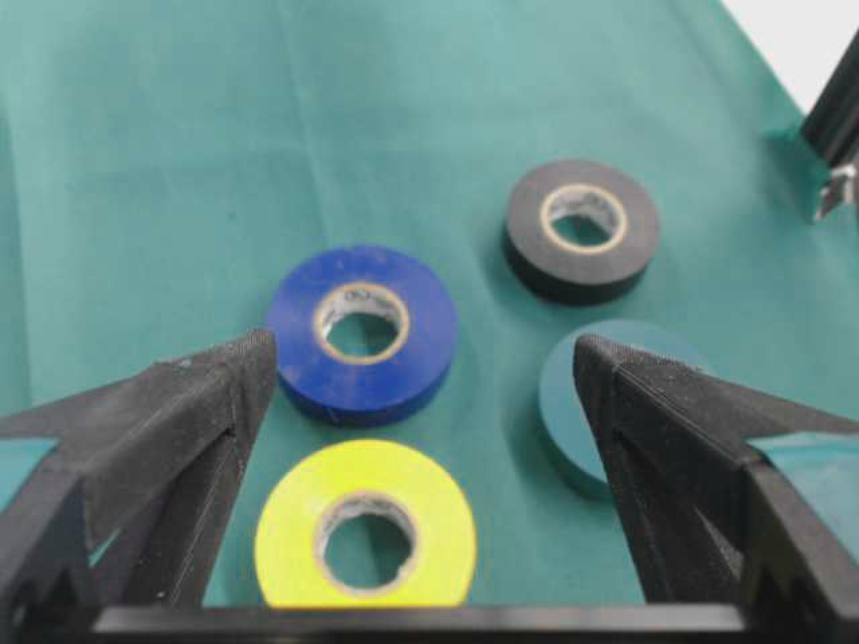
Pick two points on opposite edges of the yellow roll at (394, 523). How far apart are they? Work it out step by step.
Physical size ~ 7.4 cm
Opposite edges: (259, 523), (473, 523)
Size in pixels = 473 - 259 = 214 px
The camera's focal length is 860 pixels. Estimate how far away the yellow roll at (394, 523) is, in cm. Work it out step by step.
Distance from the camera = focal length * physical size / size in pixels = 860 * 7.4 / 214 = 29.7 cm
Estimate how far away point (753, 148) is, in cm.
41.7
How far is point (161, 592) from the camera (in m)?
0.12
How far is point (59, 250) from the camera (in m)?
0.37
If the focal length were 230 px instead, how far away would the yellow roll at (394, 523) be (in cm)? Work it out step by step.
Distance from the camera = focal length * physical size / size in pixels = 230 * 7.4 / 214 = 8.0 cm
